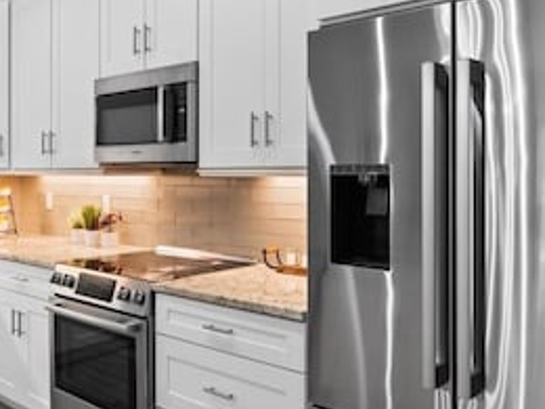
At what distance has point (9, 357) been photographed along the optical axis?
11.7ft

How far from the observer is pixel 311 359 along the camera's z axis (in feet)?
6.43

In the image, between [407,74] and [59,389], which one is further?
[59,389]

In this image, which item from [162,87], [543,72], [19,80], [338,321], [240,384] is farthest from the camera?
[19,80]

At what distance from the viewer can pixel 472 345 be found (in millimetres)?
1554

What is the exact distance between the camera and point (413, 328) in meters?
1.69

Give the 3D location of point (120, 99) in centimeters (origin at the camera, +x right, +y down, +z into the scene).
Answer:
(-75, -52, 324)

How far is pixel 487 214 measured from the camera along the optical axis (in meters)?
1.53

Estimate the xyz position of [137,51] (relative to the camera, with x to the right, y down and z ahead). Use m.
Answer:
(-0.65, -0.74, 3.15)

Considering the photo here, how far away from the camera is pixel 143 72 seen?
3.11m

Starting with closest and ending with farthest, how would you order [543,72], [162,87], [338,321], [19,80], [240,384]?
[543,72], [338,321], [240,384], [162,87], [19,80]

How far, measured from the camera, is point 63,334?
307 centimetres

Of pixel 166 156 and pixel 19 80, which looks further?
pixel 19 80

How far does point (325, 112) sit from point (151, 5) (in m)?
1.55

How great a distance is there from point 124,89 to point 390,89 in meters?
1.82

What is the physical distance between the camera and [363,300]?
180 cm

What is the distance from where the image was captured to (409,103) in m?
1.68

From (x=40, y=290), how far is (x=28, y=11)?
66.5 inches

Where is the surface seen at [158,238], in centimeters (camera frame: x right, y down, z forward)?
(-64, 18, 368)

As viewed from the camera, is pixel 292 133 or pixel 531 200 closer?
pixel 531 200

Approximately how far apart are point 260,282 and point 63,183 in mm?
2260

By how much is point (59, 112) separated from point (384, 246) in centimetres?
248

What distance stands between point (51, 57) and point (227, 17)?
1.47 meters
